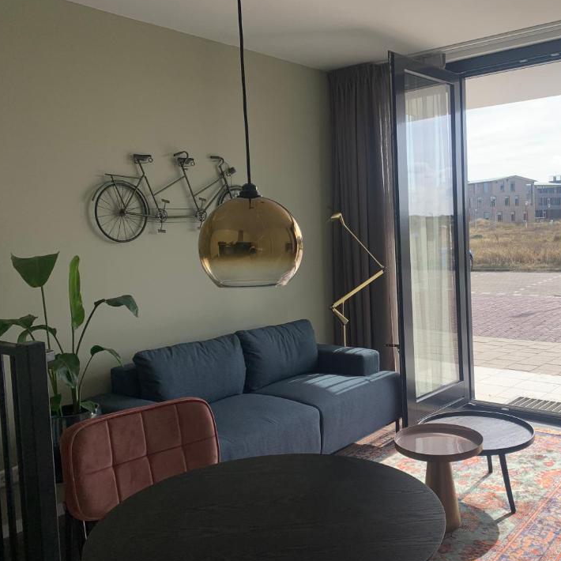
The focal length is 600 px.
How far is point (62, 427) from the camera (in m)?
2.713
